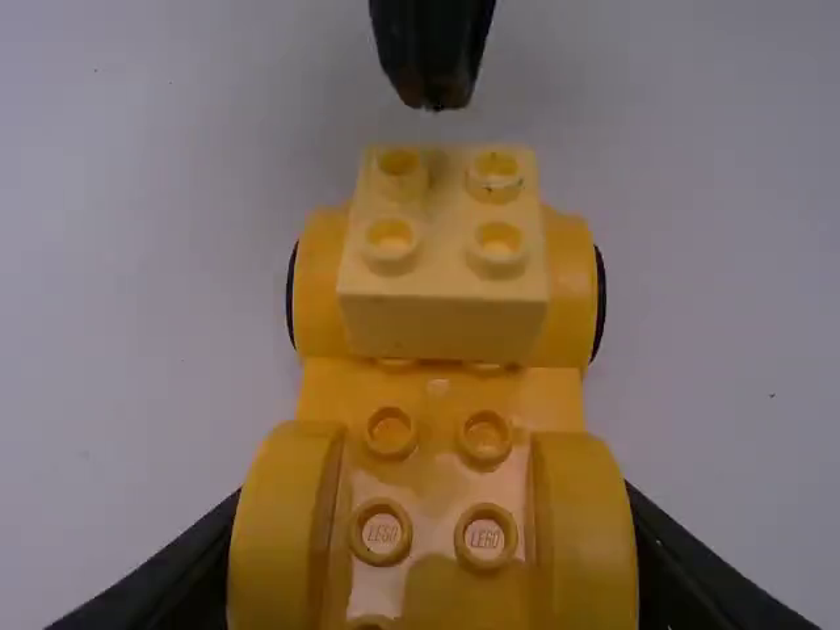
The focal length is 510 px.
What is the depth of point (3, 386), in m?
0.112
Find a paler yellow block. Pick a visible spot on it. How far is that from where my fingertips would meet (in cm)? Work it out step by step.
Where the fingertips would meet: pixel (433, 506), depth ≈ 9.5 cm
Paler yellow block: pixel (441, 250), depth ≈ 8.4 cm
Forward = object depth - fingertip depth = 8.4 - 9.5 = -1.1 cm
Right of the fingertips ≈ 0.1 cm
Down from the fingertips ≈ -4.6 cm
Straight-line distance = sqrt(forward^2 + right^2 + down^2) = sqrt((-1.1)^2 + 0.1^2 + (-4.6)^2) = 4.7 cm
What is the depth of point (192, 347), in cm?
11.7
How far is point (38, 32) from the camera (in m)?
0.177
